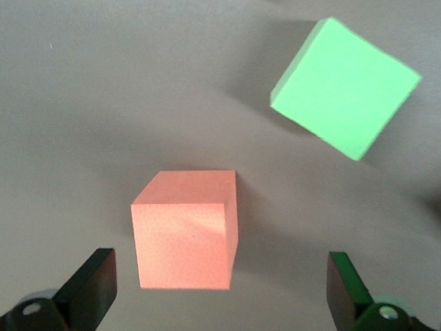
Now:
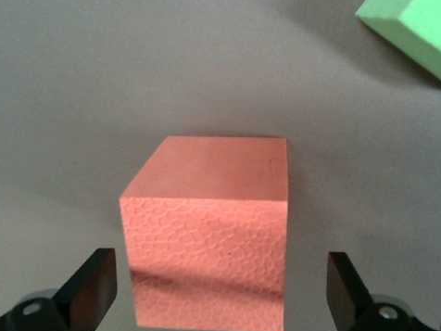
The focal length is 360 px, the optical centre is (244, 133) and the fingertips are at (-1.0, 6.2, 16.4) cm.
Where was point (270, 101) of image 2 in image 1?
[223, 147]
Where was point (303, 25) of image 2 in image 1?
[240, 100]
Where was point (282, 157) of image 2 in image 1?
[230, 181]
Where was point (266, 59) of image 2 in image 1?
[219, 121]
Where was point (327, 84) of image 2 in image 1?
[258, 136]
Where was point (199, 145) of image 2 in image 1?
[179, 175]
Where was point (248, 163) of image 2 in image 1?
[207, 185]
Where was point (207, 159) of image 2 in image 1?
[183, 183]
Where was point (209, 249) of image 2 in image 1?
[182, 234]
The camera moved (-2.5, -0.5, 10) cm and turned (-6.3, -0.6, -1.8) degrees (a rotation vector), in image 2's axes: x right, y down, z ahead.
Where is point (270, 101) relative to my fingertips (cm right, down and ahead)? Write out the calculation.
In image 1: (223, 147)
Lens distortion: small
Without the rotation = (223, 147) rotated by (6.3, 0.6, 1.8) degrees = (227, 107)
Parallax in x = 227 - 270 = -43 px
Pixels from centre = 227 - 244 = -17 px
Depth = (focal length * move right - pixels from centre * move ahead) / parallax = (360 * (-2.5) - (-17) * 10) / (-43) = (-900 - (-170)) / (-43) = -730 / (-43) = 17.0 cm
Right of the camera = (x - centre x) * depth / focal length = (270 - 244) * 17.0 / 360 = 1.2 cm
Down from the camera = (y - centre y) * depth / focal length = (101 - 133) * 17.0 / 360 = -1.5 cm
From the fingertips = (right, down, depth) - fingertips = (1.2, -1.5, 17.0) - (-1.0, 6.2, 16.4) = (2.2, -7.7, 0.6) cm
Between the fingers? no
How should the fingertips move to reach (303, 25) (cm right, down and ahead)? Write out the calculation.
In image 1: (240, 100)
Lens distortion: small
Without the rotation = (240, 100) rotated by (6.3, 0.6, 1.8) degrees = (245, 59)
Parallax in x = 245 - 303 = -58 px
Pixels from centre = 245 - 244 = 1 px
Depth = (focal length * move right - pixels from centre * move ahead) / parallax = (360 * (-2.5) - 1 * 10) / (-58) = (-900 - 10) / (-58) = -910 / (-58) = 15.7 cm
Right of the camera = (x - centre x) * depth / focal length = (303 - 244) * 15.7 / 360 = 2.6 cm
Down from the camera = (y - centre y) * depth / focal length = (25 - 133) * 15.7 / 360 = -4.7 cm
From the fingertips = (right, down, depth) - fingertips = (2.6, -4.7, 15.7) - (-1.0, 6.2, 16.4) = (3.6, -10.9, -0.7) cm
Between the fingers? no
